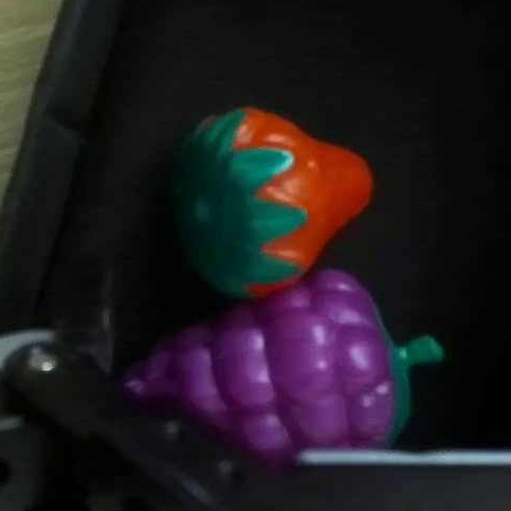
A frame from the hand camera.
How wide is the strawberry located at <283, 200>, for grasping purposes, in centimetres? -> My estimate is 4.0 cm.
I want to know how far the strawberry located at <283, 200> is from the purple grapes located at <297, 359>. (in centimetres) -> That's roughly 3.3 cm.
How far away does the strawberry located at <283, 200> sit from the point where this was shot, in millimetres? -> 165 mm from the camera.
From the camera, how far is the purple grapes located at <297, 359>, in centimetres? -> The purple grapes located at <297, 359> sits about 16.3 cm away.
